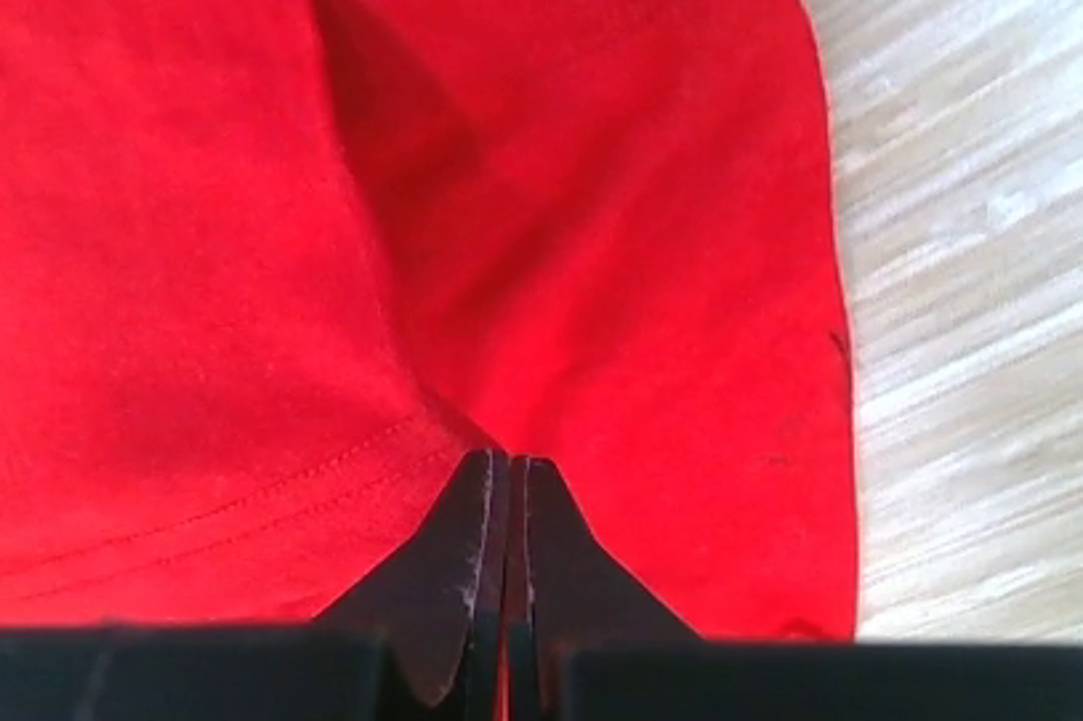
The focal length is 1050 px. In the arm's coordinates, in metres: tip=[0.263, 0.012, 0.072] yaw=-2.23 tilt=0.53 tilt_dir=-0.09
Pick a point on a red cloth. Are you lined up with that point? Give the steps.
Red cloth: pixel (219, 118)
Where the gripper would land: (601, 331)
Error right in the picture ≈ -0.070 m
Error up in the picture ≈ 0.038 m
Picture right, in the arm's axes = (cos(yaw), sin(yaw)) = (cos(-2.23), sin(-2.23)) = (-0.612, -0.790)
Picture up, in the arm's axes = (-sin(yaw), cos(yaw)) = (0.790, -0.612)
Move = error right × picture right + error up × picture up = -0.070 × (-0.612, -0.790) + 0.038 × (0.790, -0.612) = (0.073, 0.032) m
New position = tip + move = (0.263, 0.012) + (0.073, 0.032) = (0.336, 0.044) m
Length of the move = √(0.073² + 0.032²) = 0.080 m
Lined up (within 0.02 m)? 0.080 ≥ 0.02, so no
